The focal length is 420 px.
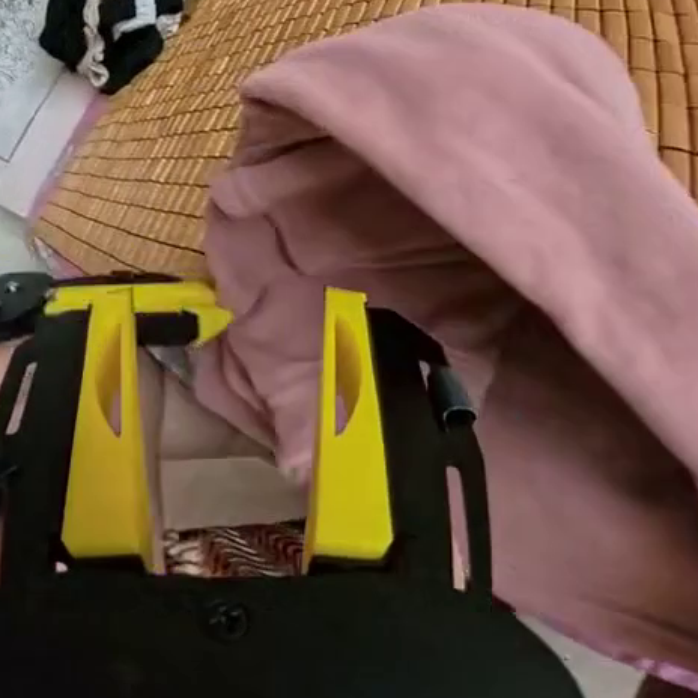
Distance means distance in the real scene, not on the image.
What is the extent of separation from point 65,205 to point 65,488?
0.881 meters

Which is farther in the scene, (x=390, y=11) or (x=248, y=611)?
(x=390, y=11)

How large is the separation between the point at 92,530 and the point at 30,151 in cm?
118.0

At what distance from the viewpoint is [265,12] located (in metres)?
0.532

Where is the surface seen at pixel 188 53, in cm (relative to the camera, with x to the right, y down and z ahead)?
(-27.3, -55.4, 62.3)

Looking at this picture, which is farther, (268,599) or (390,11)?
(390,11)

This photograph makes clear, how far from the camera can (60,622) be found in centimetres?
4.0

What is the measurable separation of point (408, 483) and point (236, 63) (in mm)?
656

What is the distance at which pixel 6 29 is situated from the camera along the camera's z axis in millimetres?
596

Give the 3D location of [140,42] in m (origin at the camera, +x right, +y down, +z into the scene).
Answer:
(-0.413, -0.656, 0.668)

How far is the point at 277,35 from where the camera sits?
0.493 metres

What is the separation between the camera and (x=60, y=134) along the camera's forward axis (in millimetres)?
825

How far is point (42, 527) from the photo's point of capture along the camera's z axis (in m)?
0.053

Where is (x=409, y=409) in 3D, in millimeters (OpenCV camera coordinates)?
(13, 12, 88)

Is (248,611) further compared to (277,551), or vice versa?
(277,551)

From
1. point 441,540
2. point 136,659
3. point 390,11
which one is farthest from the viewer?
point 390,11

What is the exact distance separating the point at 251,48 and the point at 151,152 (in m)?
0.230

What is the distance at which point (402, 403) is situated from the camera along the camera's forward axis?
0.089m

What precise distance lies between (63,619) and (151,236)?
53.1 centimetres

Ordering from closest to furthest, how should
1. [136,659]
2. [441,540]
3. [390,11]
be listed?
[136,659]
[441,540]
[390,11]

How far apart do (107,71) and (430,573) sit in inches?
42.78

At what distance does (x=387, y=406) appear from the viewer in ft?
0.288

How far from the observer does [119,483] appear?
0.063 m
